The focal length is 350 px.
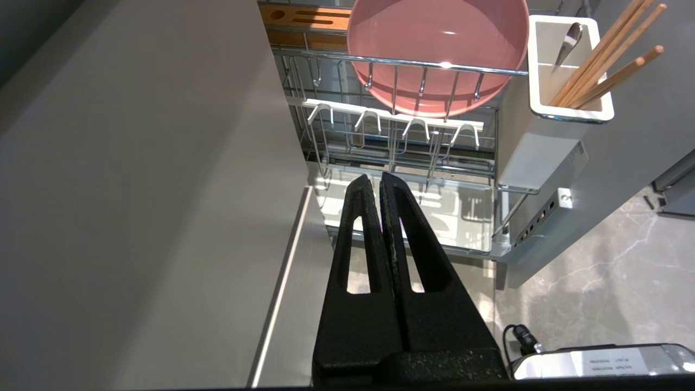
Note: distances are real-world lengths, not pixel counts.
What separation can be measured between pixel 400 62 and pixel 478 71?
9.6 cm

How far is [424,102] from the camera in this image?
51.0 cm

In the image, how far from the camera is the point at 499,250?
751mm

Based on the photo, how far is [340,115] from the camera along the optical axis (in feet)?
1.973

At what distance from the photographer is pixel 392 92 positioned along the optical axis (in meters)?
0.506

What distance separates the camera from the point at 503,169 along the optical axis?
0.504m

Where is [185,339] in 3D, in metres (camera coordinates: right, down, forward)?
(-0.112, 0.098, 0.248)

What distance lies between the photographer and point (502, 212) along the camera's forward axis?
69.8 centimetres

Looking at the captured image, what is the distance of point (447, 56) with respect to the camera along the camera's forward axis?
454 mm

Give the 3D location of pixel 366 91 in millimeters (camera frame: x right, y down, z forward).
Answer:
(33, -165, 540)

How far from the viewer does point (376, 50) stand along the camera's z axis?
46.1 centimetres

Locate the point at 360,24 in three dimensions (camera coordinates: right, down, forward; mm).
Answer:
(20, -216, 434)

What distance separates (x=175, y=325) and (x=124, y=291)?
0.191 ft

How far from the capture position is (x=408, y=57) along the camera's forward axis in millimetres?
463

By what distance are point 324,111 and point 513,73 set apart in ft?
0.913
